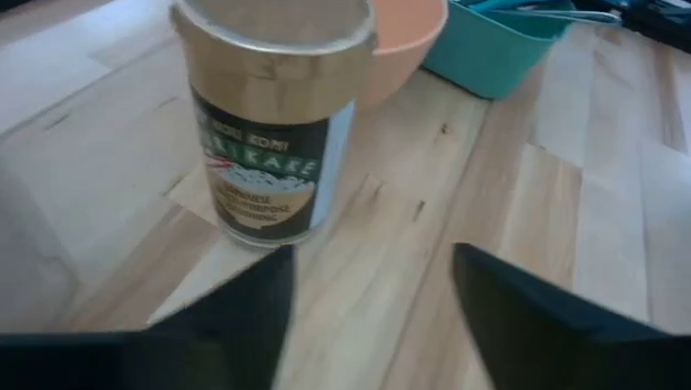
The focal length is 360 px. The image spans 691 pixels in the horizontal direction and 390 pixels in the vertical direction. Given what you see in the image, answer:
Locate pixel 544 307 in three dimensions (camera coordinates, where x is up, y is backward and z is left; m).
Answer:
(-0.021, -0.067, -0.037)

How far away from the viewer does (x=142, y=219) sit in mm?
176

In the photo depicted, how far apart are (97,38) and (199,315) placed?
0.880 feet

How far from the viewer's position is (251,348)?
0.068 m

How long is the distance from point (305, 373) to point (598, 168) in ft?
0.827

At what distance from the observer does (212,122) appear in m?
0.116

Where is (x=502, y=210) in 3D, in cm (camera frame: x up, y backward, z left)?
(-1.0, -22.2, -9.8)

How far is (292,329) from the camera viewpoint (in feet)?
0.522

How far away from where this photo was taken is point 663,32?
0.417m

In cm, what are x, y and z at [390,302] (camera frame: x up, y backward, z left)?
(-5.2, -17.4, -2.2)

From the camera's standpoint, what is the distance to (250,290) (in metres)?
0.074

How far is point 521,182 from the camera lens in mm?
240

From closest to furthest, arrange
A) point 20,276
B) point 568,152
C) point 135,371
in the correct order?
1. point 135,371
2. point 20,276
3. point 568,152

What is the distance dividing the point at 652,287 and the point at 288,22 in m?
0.245

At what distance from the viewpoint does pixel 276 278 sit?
82mm

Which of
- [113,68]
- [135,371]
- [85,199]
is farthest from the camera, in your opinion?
[113,68]

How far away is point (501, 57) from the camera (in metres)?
0.250

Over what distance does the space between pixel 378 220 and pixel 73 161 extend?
6.51 inches

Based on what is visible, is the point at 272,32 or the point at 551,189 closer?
the point at 272,32

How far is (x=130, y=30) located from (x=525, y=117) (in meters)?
0.305

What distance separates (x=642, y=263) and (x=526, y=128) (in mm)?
119
